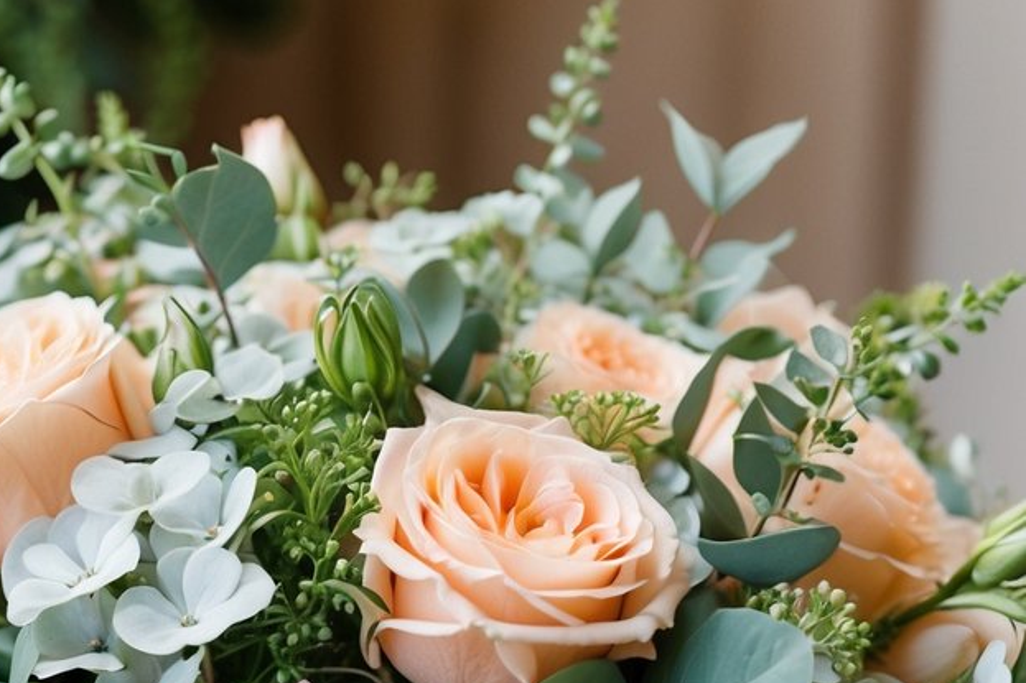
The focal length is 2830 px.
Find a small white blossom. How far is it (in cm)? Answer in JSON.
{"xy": [191, 599], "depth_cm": 58.4}
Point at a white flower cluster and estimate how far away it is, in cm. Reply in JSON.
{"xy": [134, 578], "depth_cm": 60.0}
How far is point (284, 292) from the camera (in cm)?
66.3
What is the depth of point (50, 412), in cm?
60.1
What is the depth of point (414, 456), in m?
0.587
